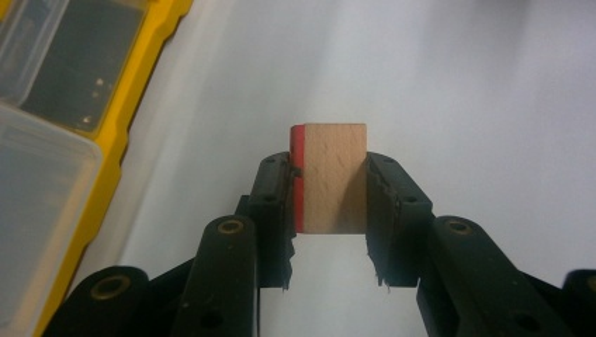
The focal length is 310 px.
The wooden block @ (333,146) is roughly 1.8cm across.
